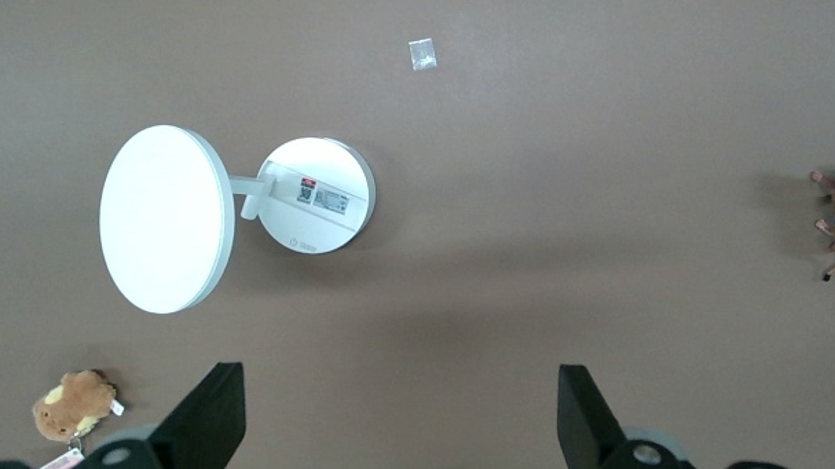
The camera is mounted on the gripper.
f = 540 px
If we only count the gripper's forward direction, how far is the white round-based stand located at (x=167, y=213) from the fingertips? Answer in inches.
Looks like 6.6 inches.
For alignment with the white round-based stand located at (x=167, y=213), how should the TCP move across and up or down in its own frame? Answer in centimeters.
Move 15.7 centimeters to the left and 2.4 centimeters up.
